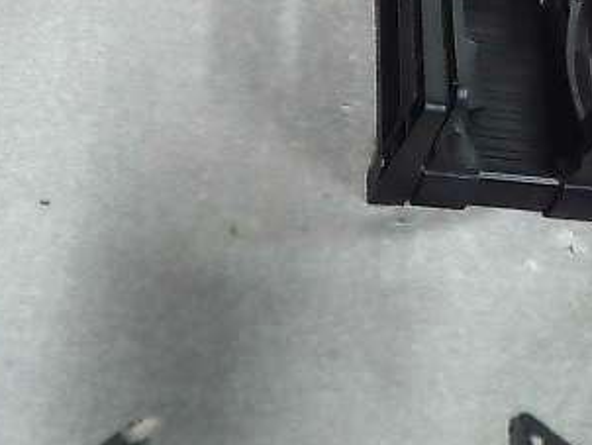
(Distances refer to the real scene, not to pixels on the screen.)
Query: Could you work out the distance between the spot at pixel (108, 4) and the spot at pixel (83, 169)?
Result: 0.079m
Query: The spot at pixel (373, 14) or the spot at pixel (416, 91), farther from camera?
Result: the spot at pixel (373, 14)
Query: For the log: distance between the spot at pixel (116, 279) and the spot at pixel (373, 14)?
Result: 0.171m
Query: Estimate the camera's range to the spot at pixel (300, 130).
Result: 0.379m
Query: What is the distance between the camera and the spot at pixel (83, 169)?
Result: 0.355m
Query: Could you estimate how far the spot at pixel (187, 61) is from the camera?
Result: 0.383m
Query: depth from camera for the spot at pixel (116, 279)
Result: 0.340m
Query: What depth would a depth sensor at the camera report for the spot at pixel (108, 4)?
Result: 0.387m
